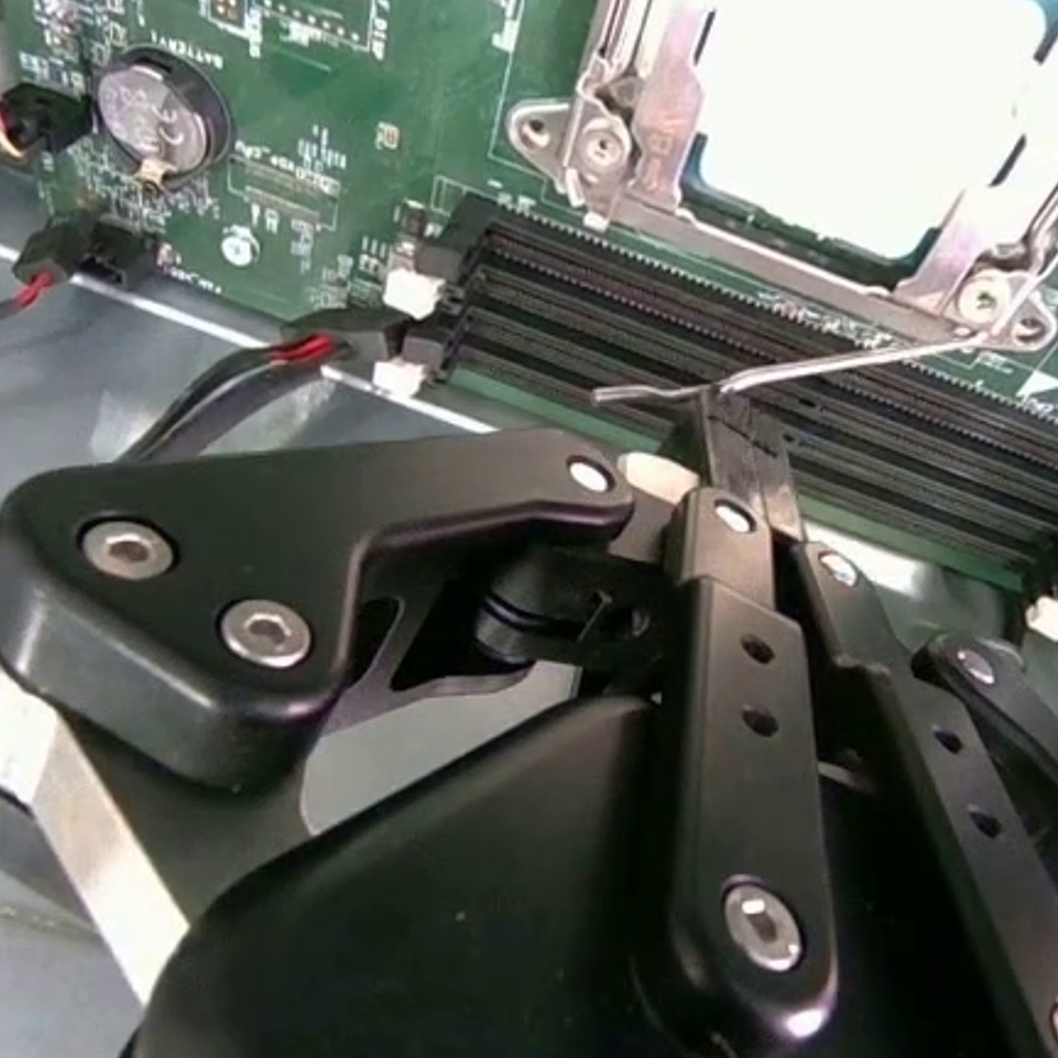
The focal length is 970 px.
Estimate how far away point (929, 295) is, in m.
0.17
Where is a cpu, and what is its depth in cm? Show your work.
Pixel: (851, 79)
Edge pixels: (717, 32), (1007, 143)
Span in the image = √((1007 − 717)² + (143 − 32)²) = 311 px
True span ≈ 4.6 cm
Depth = focal length × true span ÷ span in the image = 970 × 4.6 ÷ 311 = 14.3 cm
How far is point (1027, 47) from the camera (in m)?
0.14
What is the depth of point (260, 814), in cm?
7.1
